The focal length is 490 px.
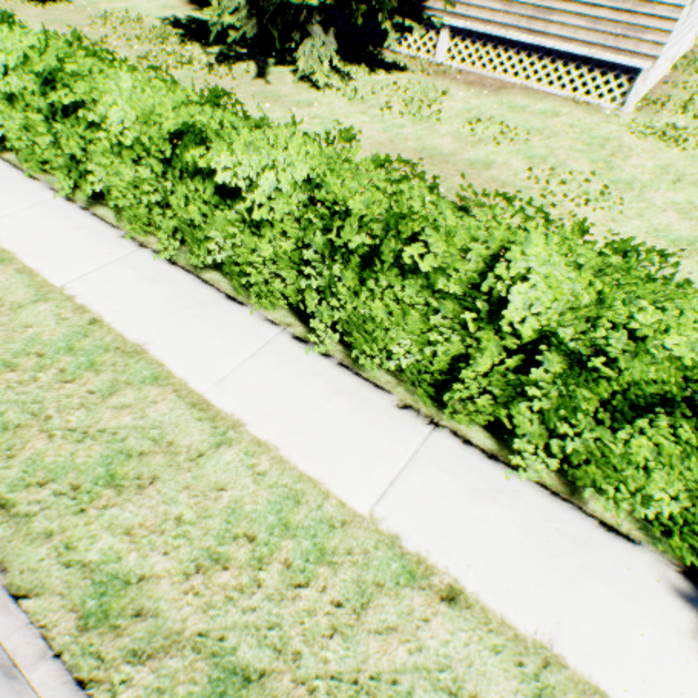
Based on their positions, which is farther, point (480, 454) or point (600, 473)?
point (480, 454)

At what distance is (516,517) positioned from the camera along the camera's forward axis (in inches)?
157

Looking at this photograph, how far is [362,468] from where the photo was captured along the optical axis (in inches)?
160

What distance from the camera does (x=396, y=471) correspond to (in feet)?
13.4

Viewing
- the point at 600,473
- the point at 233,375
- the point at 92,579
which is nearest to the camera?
the point at 92,579

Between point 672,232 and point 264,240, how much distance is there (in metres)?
6.73

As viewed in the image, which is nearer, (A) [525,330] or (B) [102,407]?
(A) [525,330]

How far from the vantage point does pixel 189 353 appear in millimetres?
4638

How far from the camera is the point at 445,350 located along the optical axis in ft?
13.3

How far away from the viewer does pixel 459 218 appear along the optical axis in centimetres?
411

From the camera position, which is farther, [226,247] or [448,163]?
[448,163]

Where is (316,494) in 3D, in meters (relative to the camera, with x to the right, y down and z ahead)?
(-0.27, 1.12, 3.81)

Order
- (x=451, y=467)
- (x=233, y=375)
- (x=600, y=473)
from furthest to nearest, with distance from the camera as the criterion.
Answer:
(x=233, y=375)
(x=451, y=467)
(x=600, y=473)

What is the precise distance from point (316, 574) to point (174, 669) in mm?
1027

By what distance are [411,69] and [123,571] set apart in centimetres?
1372

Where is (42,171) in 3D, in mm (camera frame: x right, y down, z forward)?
(-4537, -2628, 6701)

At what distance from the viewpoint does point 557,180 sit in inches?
352

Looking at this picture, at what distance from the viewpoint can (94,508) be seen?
3.43m

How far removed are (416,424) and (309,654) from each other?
203 centimetres

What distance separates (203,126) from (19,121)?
12.0ft

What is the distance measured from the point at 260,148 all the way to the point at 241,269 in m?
1.31

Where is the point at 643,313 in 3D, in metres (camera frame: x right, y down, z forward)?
(1.77, -0.22, 3.19)

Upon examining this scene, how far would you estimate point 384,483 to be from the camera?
157 inches
